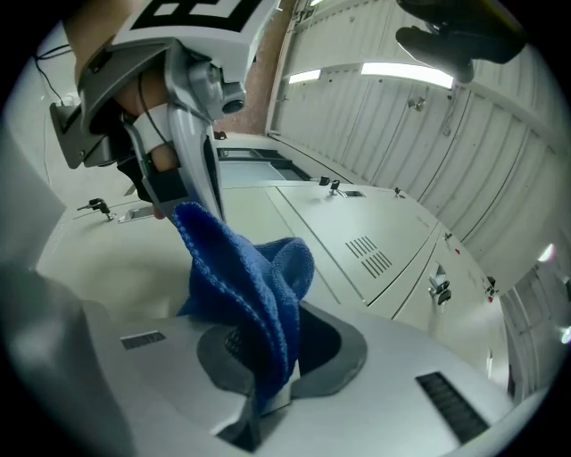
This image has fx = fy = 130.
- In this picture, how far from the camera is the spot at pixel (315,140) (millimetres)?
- 2668 millimetres.
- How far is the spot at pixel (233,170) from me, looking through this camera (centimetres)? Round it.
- 222 centimetres.
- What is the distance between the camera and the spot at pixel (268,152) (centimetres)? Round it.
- 342 centimetres.
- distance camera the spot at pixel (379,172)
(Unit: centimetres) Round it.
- 170 centimetres.
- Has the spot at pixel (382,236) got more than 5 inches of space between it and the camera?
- Yes.
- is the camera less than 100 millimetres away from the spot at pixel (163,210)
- Yes.
